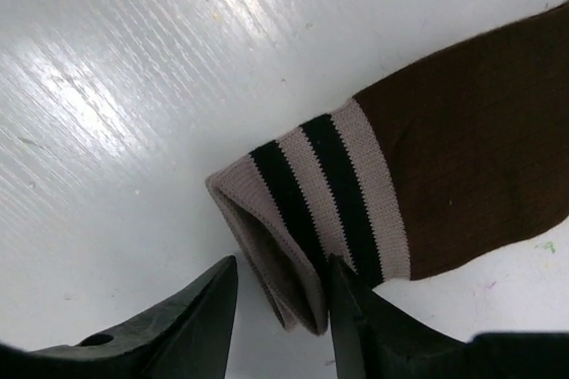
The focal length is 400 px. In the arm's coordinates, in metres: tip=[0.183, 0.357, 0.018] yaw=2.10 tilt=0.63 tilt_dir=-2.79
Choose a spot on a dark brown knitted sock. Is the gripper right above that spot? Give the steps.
Dark brown knitted sock: at (461, 156)
Spot straight below the gripper: (281, 267)
Offset right in the image ~ 0.069 m
Offset up in the image ~ 0.041 m
Image right, in the arm's axes = (cos(yaw), sin(yaw)) = (cos(2.10), sin(2.10)) = (-0.505, 0.863)
Image up, in the arm's axes = (-sin(yaw), cos(yaw)) = (-0.863, -0.505)
Move = offset right * image right + offset up * image up = 0.069 * (-0.505, 0.863) + 0.041 * (-0.863, -0.505) = (-0.070, 0.039) m
New position = tip + move = (0.183, 0.357) + (-0.070, 0.039) = (0.113, 0.396) m
Length of the move = sqrt((-0.070)**2 + 0.039**2) = 0.080 m
Lined up (within 0.02 m)? 0.080 >= 0.02, so no
